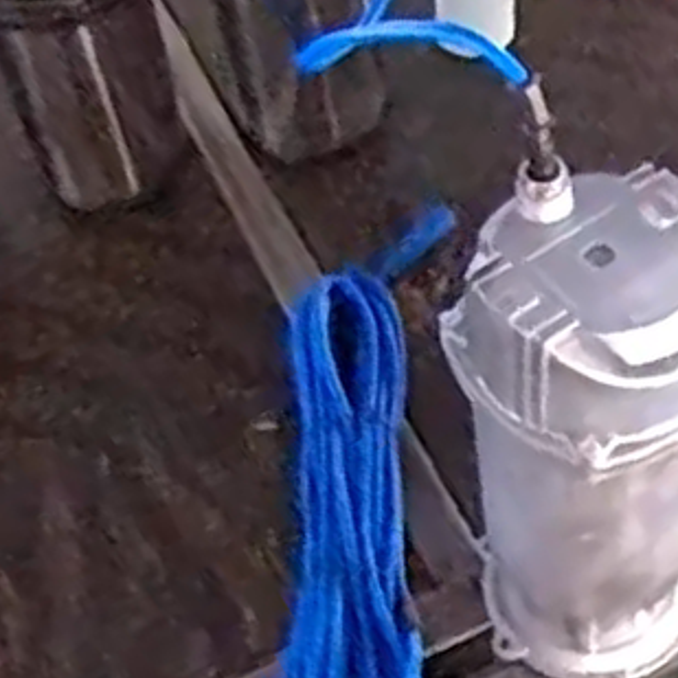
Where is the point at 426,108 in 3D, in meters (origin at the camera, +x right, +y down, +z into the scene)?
(0.069, -0.180, 1.062)

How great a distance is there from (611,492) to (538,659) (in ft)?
0.674

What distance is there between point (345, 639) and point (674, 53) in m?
0.578

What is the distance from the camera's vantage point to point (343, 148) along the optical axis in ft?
3.604

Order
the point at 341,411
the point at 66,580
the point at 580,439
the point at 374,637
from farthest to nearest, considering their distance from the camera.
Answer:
1. the point at 66,580
2. the point at 341,411
3. the point at 374,637
4. the point at 580,439

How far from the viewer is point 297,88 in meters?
1.061

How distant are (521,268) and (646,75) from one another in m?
0.570

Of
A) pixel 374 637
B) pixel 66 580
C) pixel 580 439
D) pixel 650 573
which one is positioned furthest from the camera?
pixel 66 580

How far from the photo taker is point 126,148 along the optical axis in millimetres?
1087

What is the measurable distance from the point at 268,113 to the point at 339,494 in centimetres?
36.4

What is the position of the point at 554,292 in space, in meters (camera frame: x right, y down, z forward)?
(0.094, -0.020, 0.589)

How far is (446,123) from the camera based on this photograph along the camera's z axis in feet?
3.513

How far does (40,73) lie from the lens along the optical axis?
1.029 metres

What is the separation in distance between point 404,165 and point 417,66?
3.69 inches

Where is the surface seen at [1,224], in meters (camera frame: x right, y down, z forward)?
(-0.258, -0.088, 1.067)

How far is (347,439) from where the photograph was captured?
2.860ft

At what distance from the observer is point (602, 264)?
1.996ft

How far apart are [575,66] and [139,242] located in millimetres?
387

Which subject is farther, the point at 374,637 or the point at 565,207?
the point at 374,637

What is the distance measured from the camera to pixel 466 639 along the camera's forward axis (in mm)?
830

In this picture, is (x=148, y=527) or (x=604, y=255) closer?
(x=604, y=255)

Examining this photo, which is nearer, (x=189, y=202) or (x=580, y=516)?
(x=580, y=516)

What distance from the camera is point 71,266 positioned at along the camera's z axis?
1.070m
